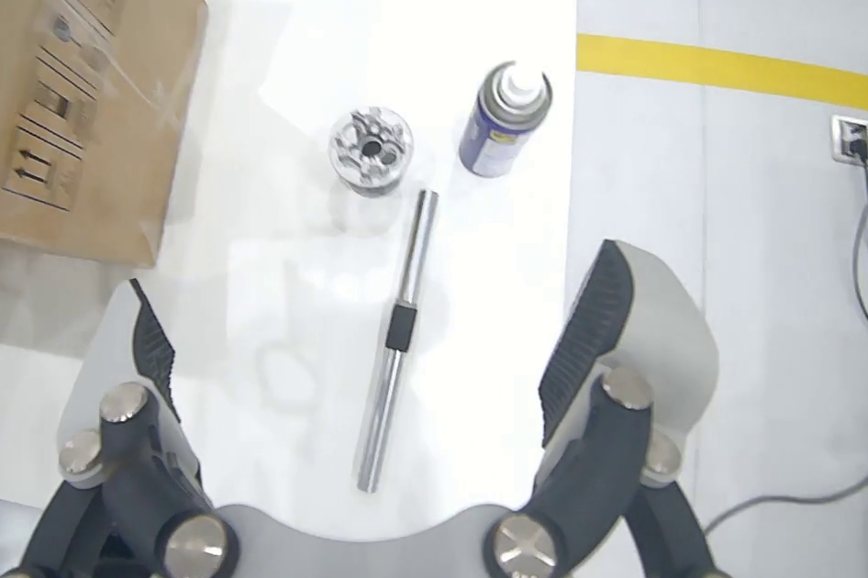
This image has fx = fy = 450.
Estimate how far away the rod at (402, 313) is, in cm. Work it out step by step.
Real span ≈ 22.1 cm
Edge pixels: (361, 490), (431, 191)
Span in the image = √((431 - 361)² + (490 - 191)²) = 307 px
Depth = focal length · real span / span in the image = 450 · 22.1 / 307 = 32.4 cm
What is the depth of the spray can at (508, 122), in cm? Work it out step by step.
Real span ≈ 4.0 cm
Edge pixels: (473, 108), (533, 133)
Span in the image = √((533 - 473)² + (133 - 108)²) = 65 px
Depth = focal length · real span / span in the image = 450 · 4.0 / 65 = 27.7 cm
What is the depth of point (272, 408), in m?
0.340
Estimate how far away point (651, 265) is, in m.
0.091
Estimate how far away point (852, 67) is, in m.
1.003
